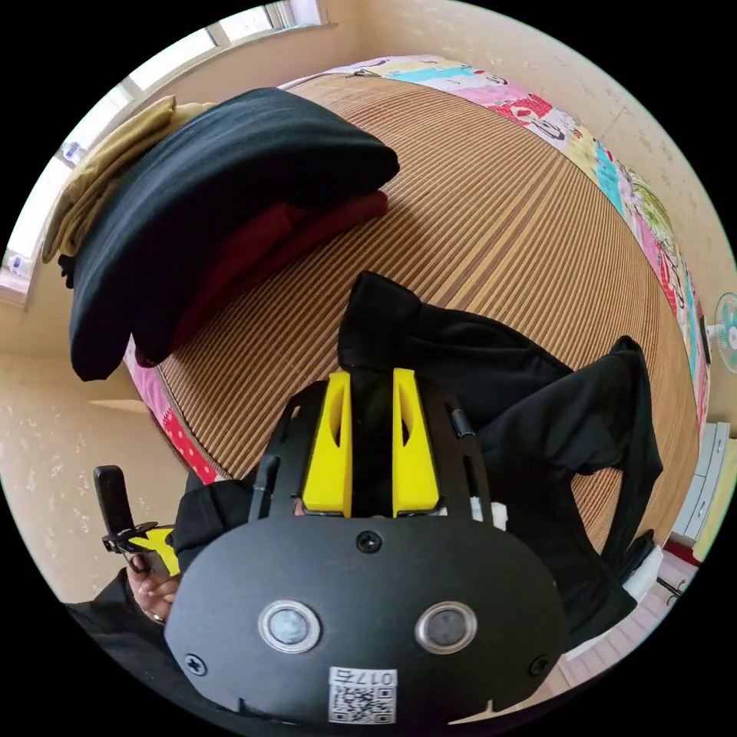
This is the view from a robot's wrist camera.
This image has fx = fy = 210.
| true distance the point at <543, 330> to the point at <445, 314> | 97 millimetres |
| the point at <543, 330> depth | 152 millimetres |
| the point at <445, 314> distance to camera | 154 millimetres |
